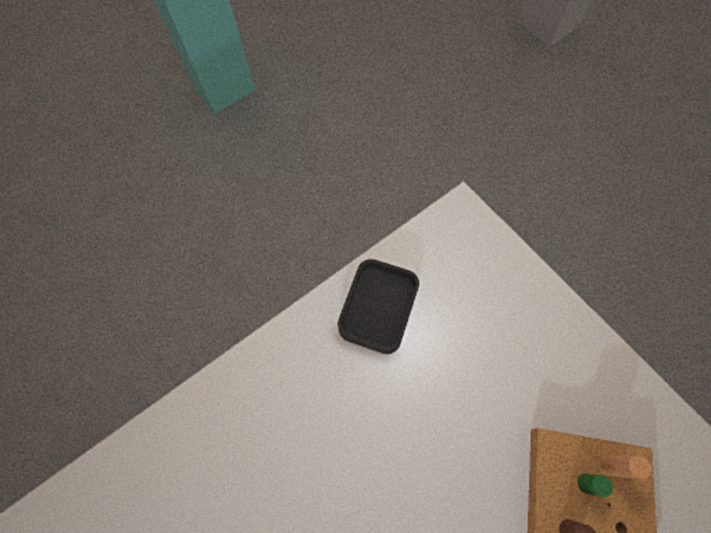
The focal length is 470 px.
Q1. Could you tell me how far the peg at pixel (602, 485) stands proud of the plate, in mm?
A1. roughly 36mm

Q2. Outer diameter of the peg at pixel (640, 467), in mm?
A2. roughly 21mm

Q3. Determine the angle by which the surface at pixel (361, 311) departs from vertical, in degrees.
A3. roughly 90°

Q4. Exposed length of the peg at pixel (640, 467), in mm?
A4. roughly 59mm

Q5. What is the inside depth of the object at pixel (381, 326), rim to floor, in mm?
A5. roughly 19mm

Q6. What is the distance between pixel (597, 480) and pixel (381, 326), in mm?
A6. roughly 279mm

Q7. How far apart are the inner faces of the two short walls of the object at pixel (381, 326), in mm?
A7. roughly 98mm

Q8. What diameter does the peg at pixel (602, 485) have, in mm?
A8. roughly 20mm

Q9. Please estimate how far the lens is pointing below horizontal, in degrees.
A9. roughly 68°

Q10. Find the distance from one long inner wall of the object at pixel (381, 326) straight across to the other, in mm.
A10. roughly 72mm

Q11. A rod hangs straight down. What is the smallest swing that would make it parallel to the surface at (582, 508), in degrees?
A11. roughly 90°

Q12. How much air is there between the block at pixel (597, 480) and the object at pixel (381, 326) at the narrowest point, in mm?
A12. roughly 178mm

